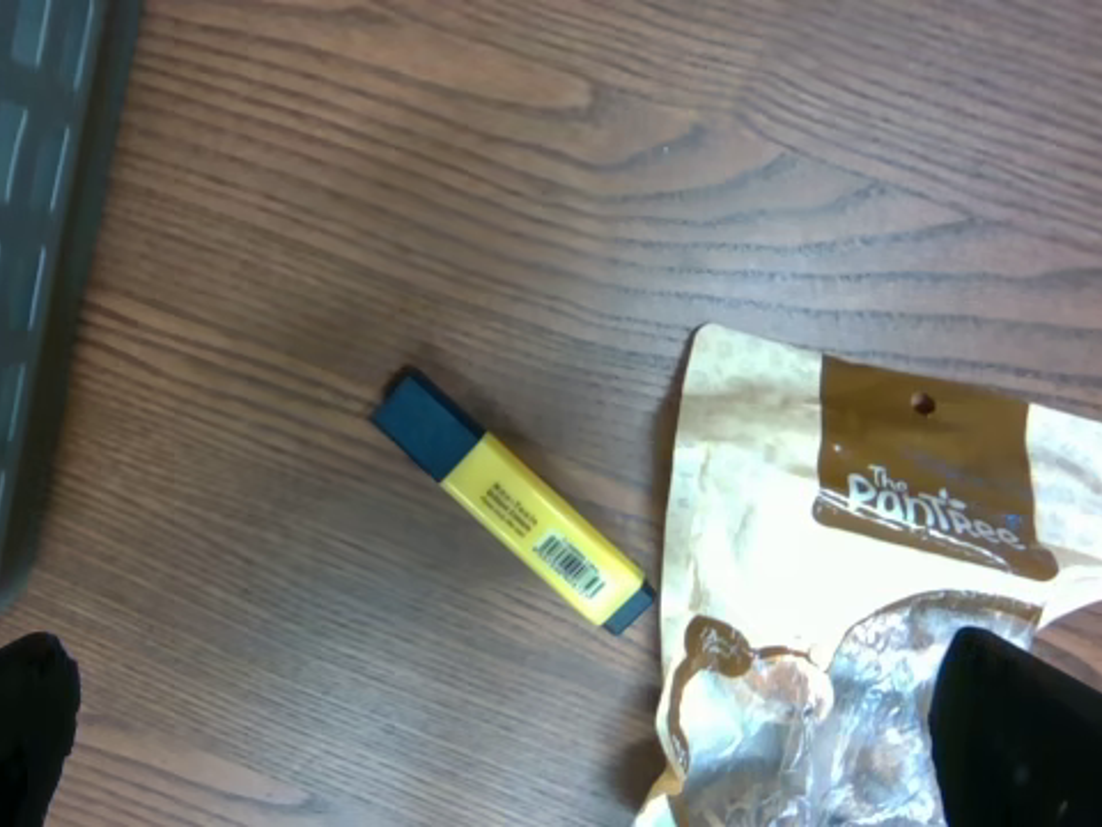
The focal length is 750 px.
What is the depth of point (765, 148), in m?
0.25
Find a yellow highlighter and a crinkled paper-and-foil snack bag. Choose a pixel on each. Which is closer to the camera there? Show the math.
Yellow highlighter: at (435, 433), depth ≈ 25.0 cm
Crinkled paper-and-foil snack bag: at (905, 506), depth ≈ 22.4 cm
Depths: 22.4 < 25.0
Answer: crinkled paper-and-foil snack bag
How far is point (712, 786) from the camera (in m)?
0.26
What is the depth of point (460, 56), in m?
0.25
